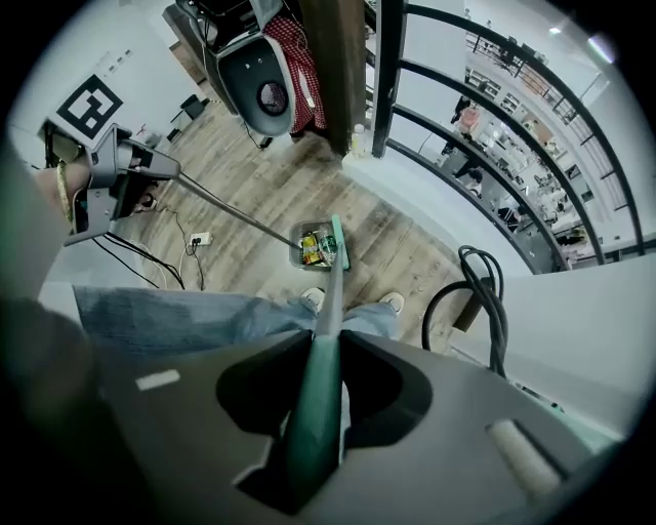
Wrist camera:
Say whether the spot at pixel (227, 145) is located less than 200 centimeters from the camera that shot this.
Yes
From where this photo was taken, how far away is the spot at pixel (343, 133)? Give it in cm. Number only.
65.2
How far into the scene is the spot at pixel (228, 238), counting from the camera? Give it in cm. Number only.
86.0
what is distance of the spot at pixel (205, 153) to the camera
Give it in cm. Number only.
107.8
Determine whether the spot at pixel (279, 282) is positioned at a distance of less than 46 centimeters from the camera.
No
How much distance separates the camera from the spot at pixel (365, 146)? Give it in cm. Number only.
65.9
Estimate depth: the spot at pixel (350, 206). Give it in cm. Number only.
78.9
